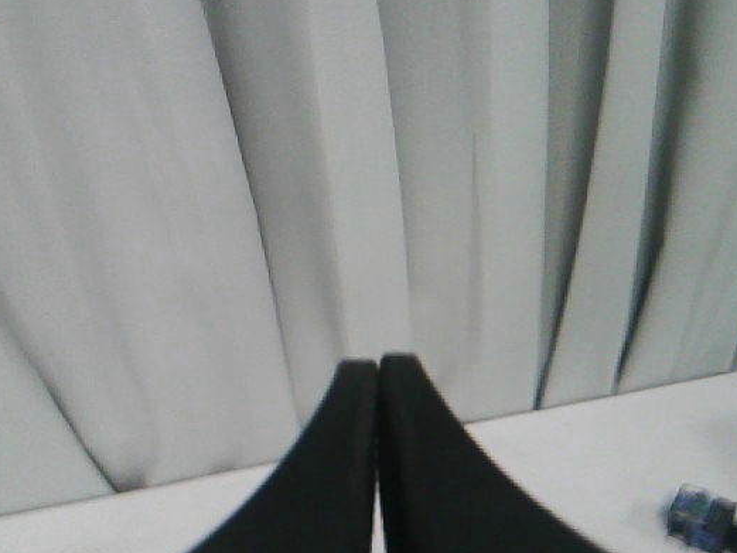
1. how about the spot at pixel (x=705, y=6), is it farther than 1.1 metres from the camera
No
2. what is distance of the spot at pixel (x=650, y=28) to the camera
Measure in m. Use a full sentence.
The range from the camera to the spot at pixel (x=650, y=28) is 0.461 metres.
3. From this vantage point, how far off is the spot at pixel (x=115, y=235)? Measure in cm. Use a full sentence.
Seen from the camera, the spot at pixel (x=115, y=235) lies at a depth of 46.7 centimetres.
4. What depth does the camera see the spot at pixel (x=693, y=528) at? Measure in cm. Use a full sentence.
The camera is separated from the spot at pixel (x=693, y=528) by 52.8 centimetres.
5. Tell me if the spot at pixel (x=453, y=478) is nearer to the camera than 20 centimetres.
Yes
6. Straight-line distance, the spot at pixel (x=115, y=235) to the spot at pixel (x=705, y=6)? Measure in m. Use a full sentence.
A straight line from the spot at pixel (x=115, y=235) to the spot at pixel (x=705, y=6) would be 0.439 metres long.
